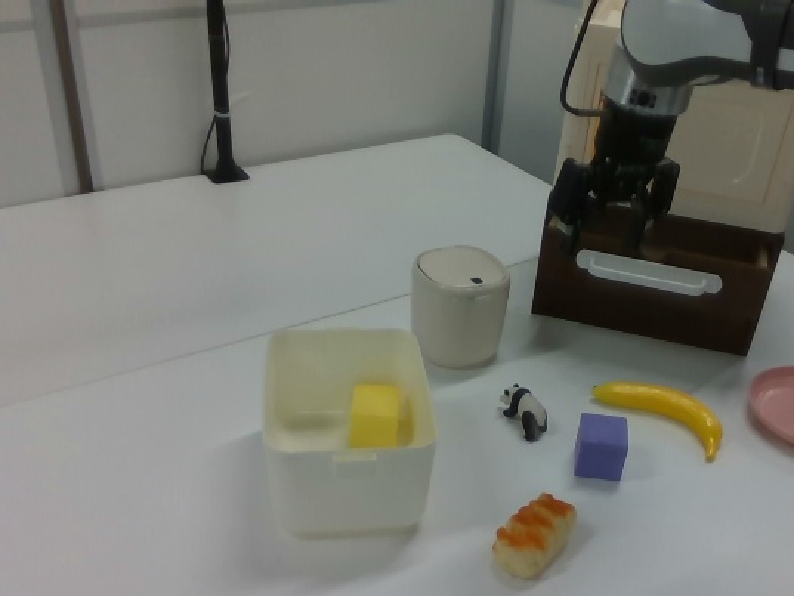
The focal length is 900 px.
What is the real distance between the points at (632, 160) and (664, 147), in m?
0.037
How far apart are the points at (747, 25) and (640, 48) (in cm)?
9.2
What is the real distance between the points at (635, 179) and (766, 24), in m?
0.295
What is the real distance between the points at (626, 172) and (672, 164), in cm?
6.5
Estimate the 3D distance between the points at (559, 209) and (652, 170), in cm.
11.2
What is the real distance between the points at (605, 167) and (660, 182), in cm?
9.7
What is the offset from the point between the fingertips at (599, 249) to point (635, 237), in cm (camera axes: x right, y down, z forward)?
4.2, -1.5, 1.2
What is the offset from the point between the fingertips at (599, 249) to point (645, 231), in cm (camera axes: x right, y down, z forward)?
5.2, -2.0, 0.3
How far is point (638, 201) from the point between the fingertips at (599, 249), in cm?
6.6
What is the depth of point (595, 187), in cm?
95.0
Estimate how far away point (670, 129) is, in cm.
90.3
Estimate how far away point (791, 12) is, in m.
0.653
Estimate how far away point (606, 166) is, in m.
0.924
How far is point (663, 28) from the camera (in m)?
0.717
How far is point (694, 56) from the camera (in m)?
0.712
